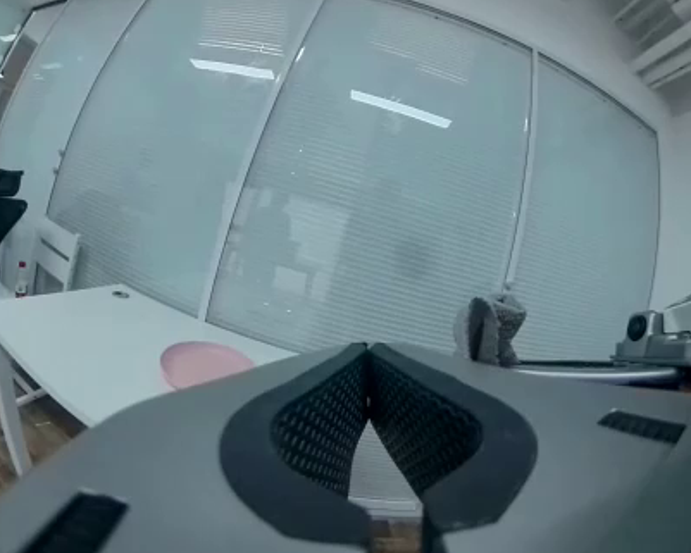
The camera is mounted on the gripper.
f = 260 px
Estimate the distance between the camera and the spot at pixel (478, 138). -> 87.3 centimetres
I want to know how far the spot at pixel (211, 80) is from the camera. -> 84.5 centimetres
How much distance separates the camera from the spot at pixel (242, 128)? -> 87.2 centimetres
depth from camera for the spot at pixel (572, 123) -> 85.8 centimetres
